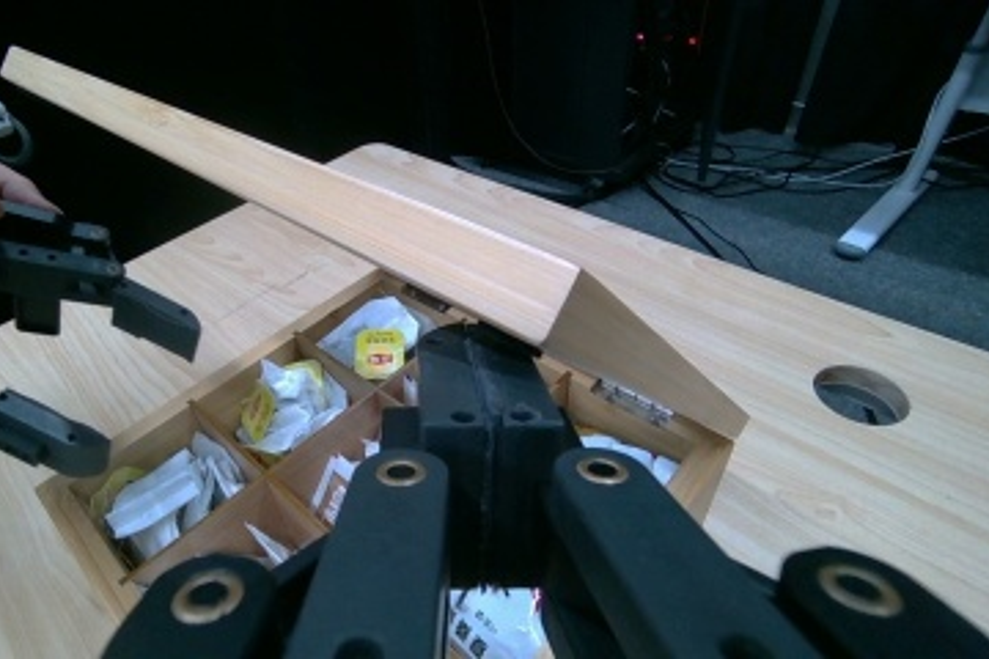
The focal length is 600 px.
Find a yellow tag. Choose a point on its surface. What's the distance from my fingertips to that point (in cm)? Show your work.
Where the fingertips would meet: pixel (463, 364), depth ≈ 11.2 cm
Yellow tag: pixel (380, 352), depth ≈ 34.4 cm
Ahead = object depth − fingertip depth = 34.4 − 11.2 = 23.2 cm
Right of the fingertips ≈ -3.0 cm
Down from the fingertips ≈ 0.7 cm
Straight-line distance = √(ahead² + right² + down²) = √(23.2² + (-3.0)² + 0.7²) = 23.4 cm
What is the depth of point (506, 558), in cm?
8.0
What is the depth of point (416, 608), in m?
0.05
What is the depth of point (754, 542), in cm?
30.2
